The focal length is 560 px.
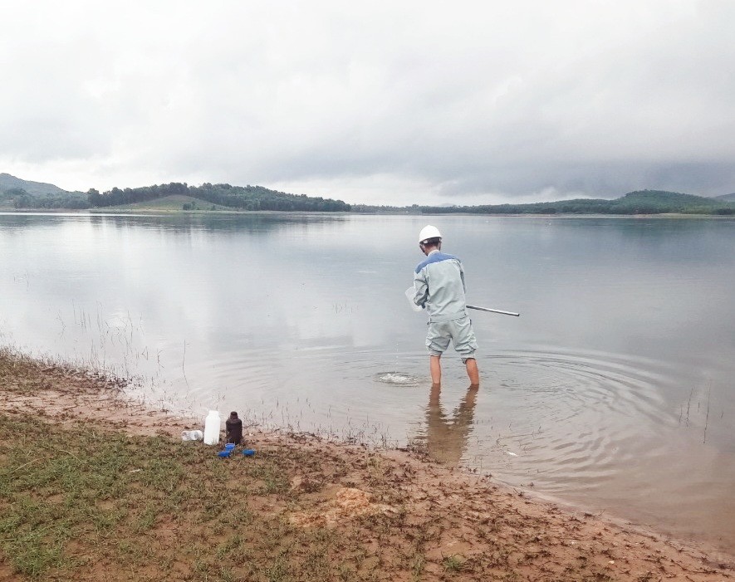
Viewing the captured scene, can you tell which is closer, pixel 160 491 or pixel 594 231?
pixel 160 491

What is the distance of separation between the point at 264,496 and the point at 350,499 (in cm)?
81

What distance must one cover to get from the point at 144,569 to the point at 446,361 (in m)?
8.10

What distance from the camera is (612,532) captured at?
17.2 ft

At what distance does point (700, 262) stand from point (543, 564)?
37115 millimetres

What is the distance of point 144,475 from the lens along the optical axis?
5484mm

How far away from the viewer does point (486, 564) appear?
429 cm

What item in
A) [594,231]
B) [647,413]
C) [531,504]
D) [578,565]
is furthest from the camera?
[594,231]

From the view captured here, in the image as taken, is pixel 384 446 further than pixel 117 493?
Yes

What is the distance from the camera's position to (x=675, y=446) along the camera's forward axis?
757 centimetres

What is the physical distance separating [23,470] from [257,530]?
2.55 metres

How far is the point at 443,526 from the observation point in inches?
191

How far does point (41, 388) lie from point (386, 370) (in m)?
6.07

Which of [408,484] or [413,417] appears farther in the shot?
[413,417]

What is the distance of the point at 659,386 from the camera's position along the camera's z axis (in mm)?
10273

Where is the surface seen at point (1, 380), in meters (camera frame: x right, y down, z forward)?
(-6.10, 1.49, 9.25)

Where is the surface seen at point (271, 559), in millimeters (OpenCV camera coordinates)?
(-729, 2036, 4199)

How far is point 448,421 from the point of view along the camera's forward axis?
833cm

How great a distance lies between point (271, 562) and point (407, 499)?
5.42 ft

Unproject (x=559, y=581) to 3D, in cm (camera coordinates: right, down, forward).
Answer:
(143, 216, 413)

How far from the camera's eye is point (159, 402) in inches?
362

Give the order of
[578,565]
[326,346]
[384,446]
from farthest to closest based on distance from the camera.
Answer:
[326,346], [384,446], [578,565]

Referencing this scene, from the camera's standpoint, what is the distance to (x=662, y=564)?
4.59 meters
